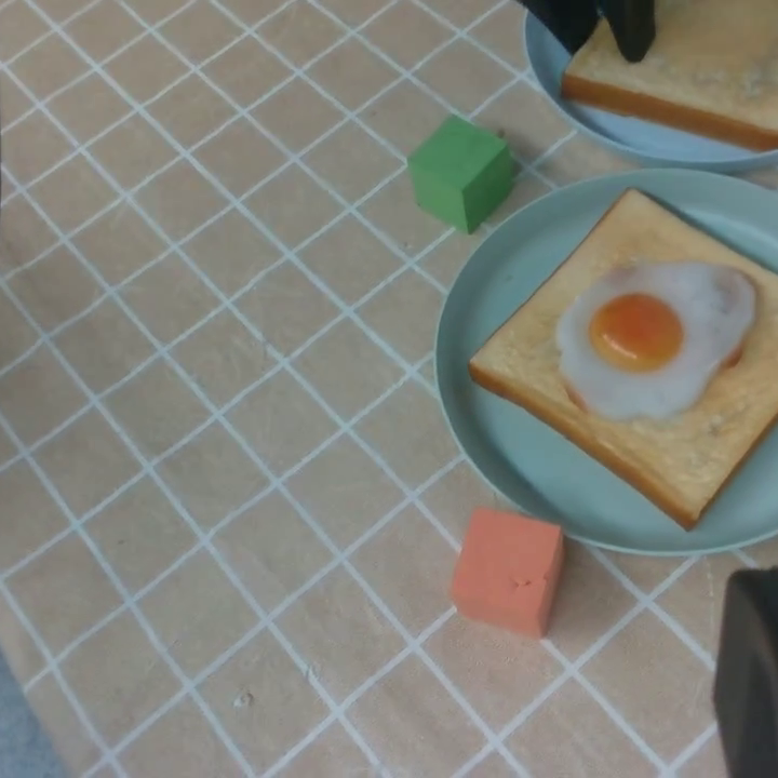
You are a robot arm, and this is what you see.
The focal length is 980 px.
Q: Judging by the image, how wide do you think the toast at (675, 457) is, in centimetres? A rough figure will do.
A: 11 centimetres
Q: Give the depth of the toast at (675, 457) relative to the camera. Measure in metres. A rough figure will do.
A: 0.39 metres
